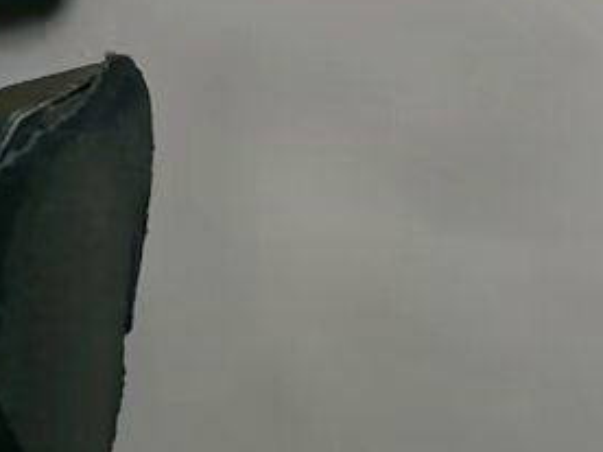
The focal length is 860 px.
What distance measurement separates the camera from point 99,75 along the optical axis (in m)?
0.087

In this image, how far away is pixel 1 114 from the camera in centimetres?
7.2

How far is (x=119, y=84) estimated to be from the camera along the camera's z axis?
8.9 centimetres

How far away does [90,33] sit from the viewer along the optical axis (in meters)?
0.154

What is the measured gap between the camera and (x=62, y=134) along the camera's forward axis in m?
0.071

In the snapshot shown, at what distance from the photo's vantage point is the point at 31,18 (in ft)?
0.513

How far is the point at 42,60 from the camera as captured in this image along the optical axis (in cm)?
15.3
